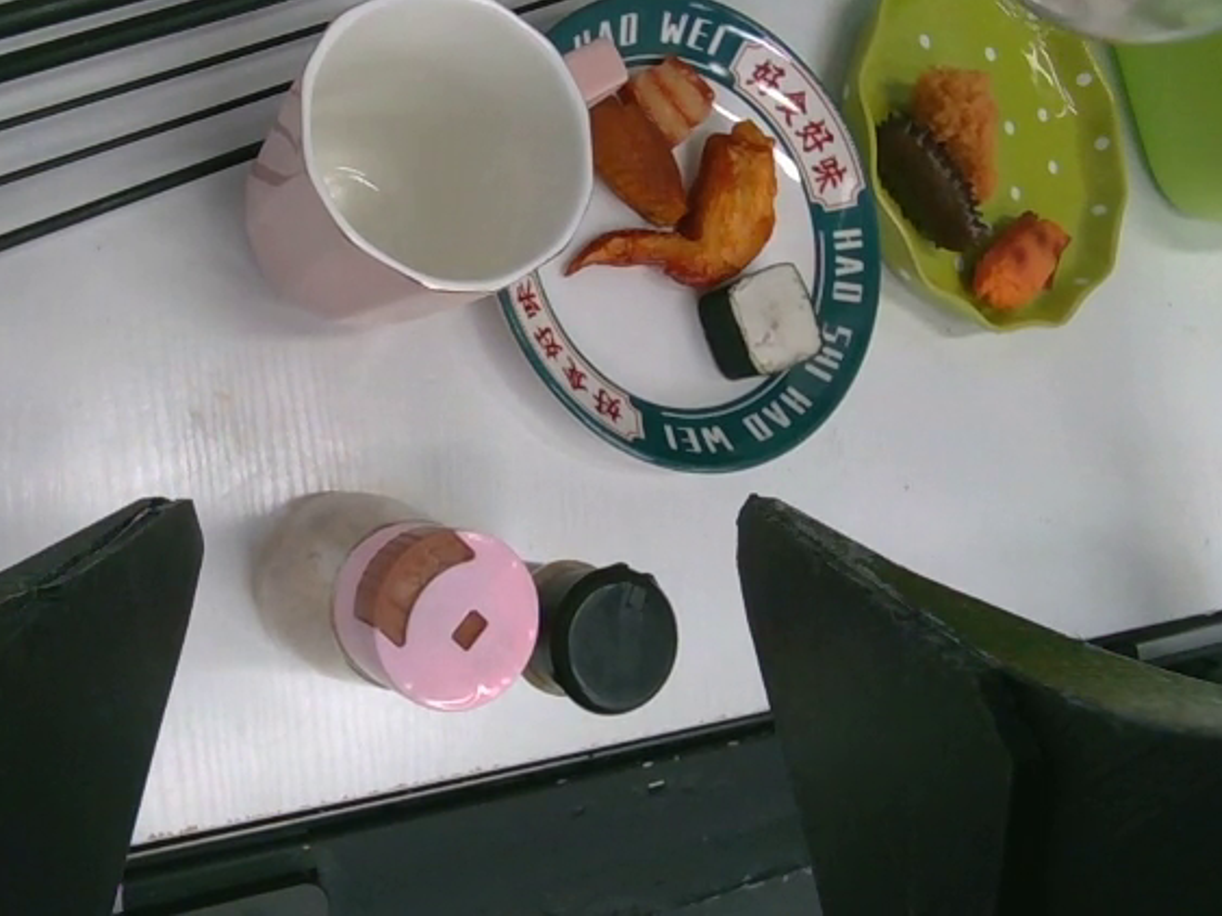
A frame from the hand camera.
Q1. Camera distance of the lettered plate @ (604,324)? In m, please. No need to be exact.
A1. It's 0.38 m away.

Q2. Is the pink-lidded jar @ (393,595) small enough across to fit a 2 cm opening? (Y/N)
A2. N

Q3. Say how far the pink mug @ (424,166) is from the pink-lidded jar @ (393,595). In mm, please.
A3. Somewhere around 144 mm.

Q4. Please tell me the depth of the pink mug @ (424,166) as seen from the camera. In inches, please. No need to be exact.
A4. Looks like 12 in.

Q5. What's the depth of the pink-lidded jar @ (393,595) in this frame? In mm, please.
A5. It's about 237 mm away.

